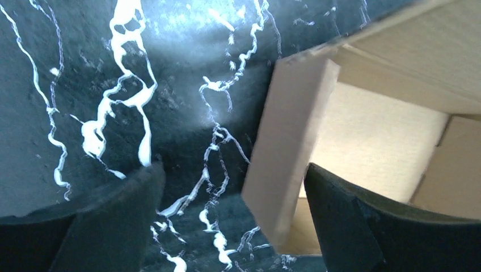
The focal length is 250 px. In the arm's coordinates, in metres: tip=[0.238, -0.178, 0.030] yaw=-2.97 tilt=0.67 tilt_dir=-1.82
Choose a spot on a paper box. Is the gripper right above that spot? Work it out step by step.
Paper box: pixel (371, 113)
Where the gripper would land: (225, 159)
Error right in the image ~ 0.113 m
Error up in the image ~ 0.025 m
Image right, in the arm's axes = (cos(yaw), sin(yaw)) = (cos(-2.97), sin(-2.97)) = (-0.985, -0.171)
Image up, in the arm's axes = (-sin(yaw), cos(yaw)) = (0.171, -0.985)
Move = error right * image right + error up * image up = 0.113 * (-0.985, -0.171) + 0.025 * (0.171, -0.985) = (-0.107, -0.044) m
Goal = tip + move = (0.238, -0.178) + (-0.107, -0.044) = (0.131, -0.222) m
Length of the move = sqrt((-0.107)**2 + (-0.044)**2) = 0.116 m
Lined up (within 0.02 m)? 0.116 >= 0.02, so no
